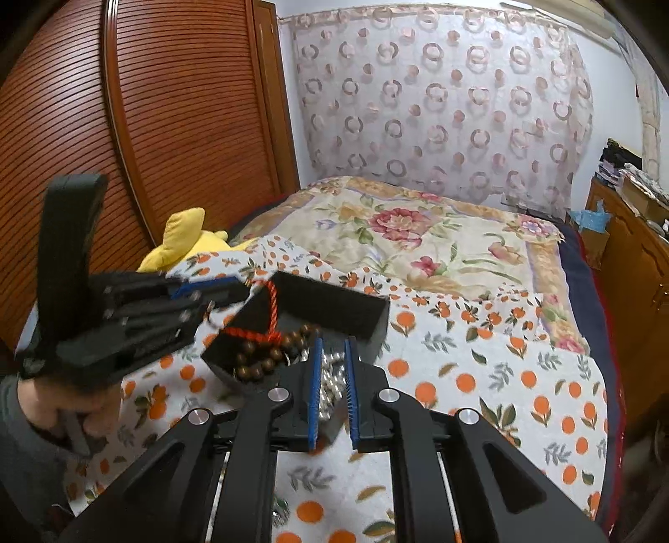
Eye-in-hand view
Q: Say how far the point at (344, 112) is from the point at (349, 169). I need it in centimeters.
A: ~49.7 centimeters
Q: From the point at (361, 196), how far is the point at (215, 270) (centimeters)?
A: ~97.0 centimeters
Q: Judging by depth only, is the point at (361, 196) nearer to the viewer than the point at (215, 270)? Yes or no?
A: no
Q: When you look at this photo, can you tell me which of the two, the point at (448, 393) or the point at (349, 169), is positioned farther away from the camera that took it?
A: the point at (349, 169)
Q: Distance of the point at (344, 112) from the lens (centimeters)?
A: ~172.7 centimeters
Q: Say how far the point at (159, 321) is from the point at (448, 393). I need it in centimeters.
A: ~23.6 centimeters
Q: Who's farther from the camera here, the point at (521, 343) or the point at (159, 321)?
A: the point at (521, 343)
